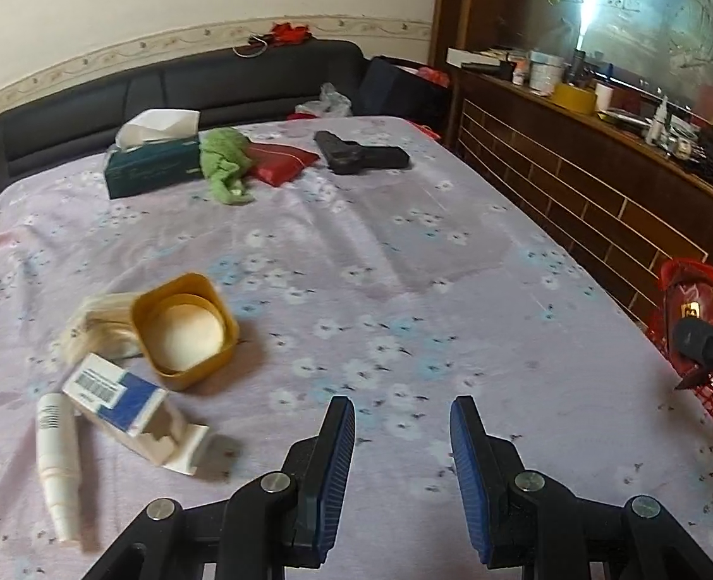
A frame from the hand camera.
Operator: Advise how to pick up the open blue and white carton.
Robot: Grip its sides gently to avoid crushing it.
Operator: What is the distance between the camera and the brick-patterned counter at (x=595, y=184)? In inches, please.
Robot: 27.2 inches.
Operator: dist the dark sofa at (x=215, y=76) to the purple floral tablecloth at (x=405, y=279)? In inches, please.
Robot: 54.8 inches.
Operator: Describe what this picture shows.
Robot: A robot gripper reaches over a table with a floral cloth holding a carton, a white tube, a yellow container, a green cloth and other items, with a dark sofa behind and a brick-patterned counter to the right.
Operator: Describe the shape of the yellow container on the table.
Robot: Squarish with cut corners and a round opening
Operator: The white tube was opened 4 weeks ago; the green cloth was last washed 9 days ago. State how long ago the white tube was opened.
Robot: 4 weeks ago
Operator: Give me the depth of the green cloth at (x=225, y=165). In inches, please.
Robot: 17.9 inches.
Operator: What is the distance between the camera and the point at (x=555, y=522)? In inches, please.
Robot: 2.3 inches.
